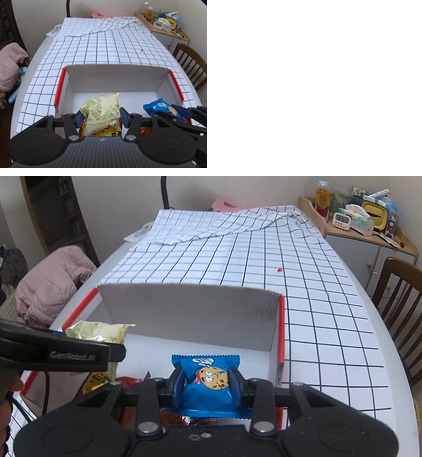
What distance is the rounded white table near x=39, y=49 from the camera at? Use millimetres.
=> about 441 mm
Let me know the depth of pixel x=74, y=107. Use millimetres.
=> about 261 mm
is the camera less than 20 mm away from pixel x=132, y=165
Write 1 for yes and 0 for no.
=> 0
